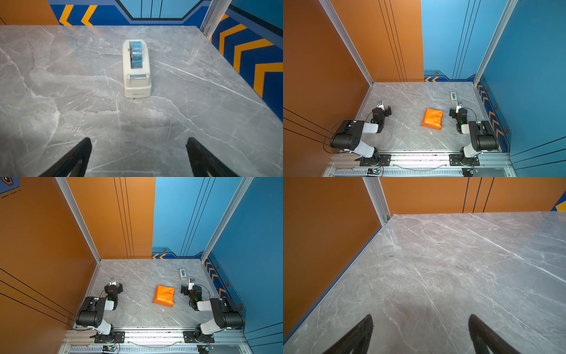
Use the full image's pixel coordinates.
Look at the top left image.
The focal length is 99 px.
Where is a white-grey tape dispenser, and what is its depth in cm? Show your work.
Location: (136, 69)
Endpoints: (122, 69), (149, 68)
Apparent span = √((149 − 122)² + (69 − 68)²) = 27 px
True span ≈ 5.1 cm
Distance = focal length × true span / apparent span = 99 × 5.1 / 27 = 18.7 cm
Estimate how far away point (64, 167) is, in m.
0.063
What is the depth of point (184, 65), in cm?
24.6
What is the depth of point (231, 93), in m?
0.199
